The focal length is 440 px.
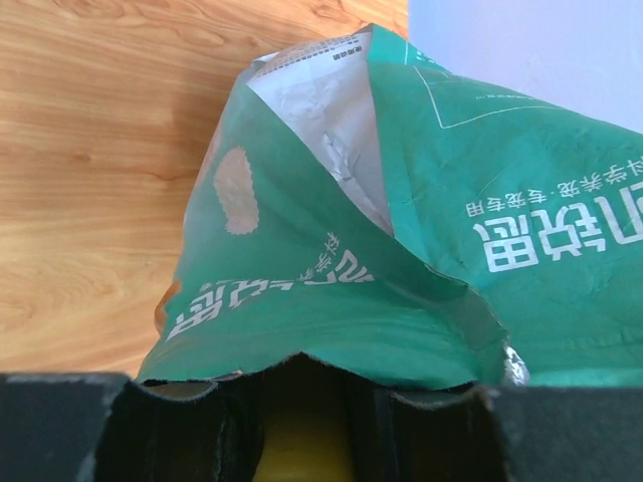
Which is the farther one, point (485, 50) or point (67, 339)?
point (485, 50)

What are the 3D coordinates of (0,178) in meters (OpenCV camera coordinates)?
(-0.188, -0.037, 0.245)

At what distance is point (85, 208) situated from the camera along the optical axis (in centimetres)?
28.1

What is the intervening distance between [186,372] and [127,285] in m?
0.255

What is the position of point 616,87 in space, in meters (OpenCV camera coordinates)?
(0.319, -0.166, 0.477)

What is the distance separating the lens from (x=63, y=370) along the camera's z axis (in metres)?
0.275

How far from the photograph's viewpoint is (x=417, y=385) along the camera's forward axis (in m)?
0.073

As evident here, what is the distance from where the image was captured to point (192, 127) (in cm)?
33.8

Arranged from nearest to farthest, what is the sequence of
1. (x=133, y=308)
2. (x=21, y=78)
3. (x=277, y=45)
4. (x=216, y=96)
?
1. (x=21, y=78)
2. (x=133, y=308)
3. (x=216, y=96)
4. (x=277, y=45)

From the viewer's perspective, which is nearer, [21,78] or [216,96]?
[21,78]

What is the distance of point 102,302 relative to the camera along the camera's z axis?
0.292 meters

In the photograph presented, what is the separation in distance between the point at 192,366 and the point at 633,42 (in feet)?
1.874

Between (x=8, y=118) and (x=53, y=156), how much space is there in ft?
0.100

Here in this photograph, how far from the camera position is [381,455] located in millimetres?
64

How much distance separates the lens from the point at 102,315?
0.292 metres

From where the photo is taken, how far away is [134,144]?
0.998ft

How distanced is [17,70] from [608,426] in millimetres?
317
